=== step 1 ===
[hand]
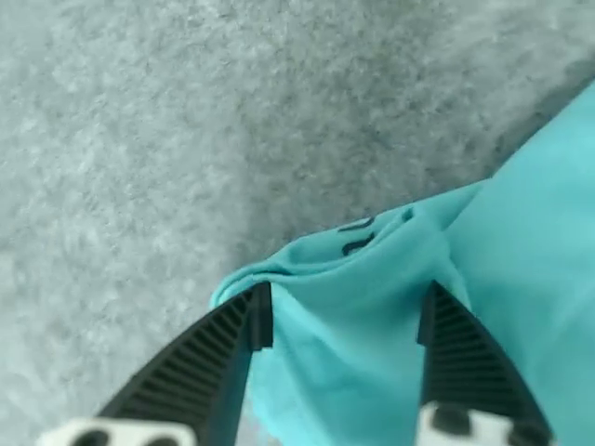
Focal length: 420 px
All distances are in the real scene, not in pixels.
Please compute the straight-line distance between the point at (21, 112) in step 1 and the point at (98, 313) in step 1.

roughly 9.1 centimeters

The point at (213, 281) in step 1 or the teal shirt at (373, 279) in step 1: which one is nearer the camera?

It's the teal shirt at (373, 279) in step 1.

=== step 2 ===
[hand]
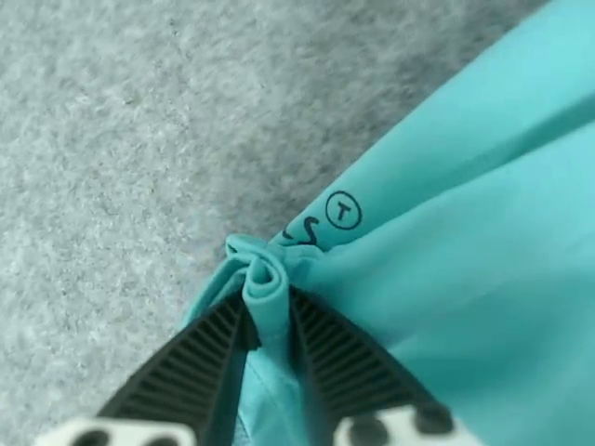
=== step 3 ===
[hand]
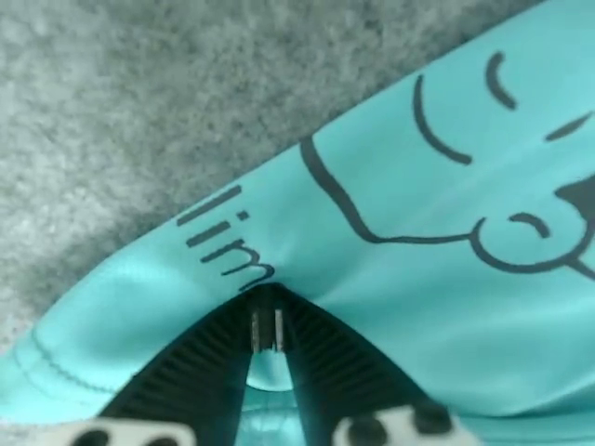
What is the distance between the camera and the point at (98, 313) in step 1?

That's 17.7 centimeters.

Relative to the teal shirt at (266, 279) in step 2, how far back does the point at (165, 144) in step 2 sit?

About 3.2 centimeters further away.

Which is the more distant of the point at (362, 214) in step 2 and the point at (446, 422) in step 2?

Looks like the point at (362, 214) in step 2.

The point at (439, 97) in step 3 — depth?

Maybe 9.7 centimeters.

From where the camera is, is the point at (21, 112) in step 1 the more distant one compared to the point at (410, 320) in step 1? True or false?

true

